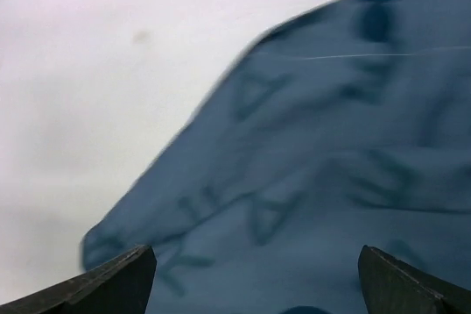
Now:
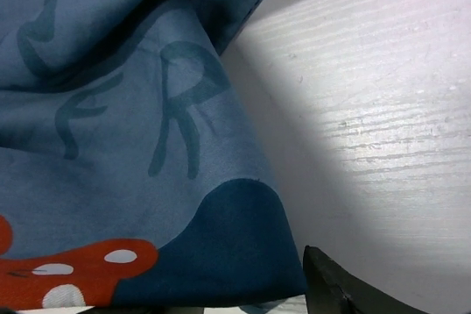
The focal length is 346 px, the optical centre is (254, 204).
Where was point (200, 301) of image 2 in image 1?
on the gripper
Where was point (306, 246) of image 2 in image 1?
on the gripper
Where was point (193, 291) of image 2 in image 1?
on the gripper
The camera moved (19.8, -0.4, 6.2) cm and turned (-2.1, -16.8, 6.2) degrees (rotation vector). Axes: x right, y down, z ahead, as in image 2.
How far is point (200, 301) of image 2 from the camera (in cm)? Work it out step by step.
Match in image 1: it moves with the camera, so can't triangulate
Estimated depth ≈ 10.0 cm
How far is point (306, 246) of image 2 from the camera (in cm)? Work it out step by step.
Match in image 1: it moves with the camera, so can't triangulate
Estimated depth ≈ 14.0 cm
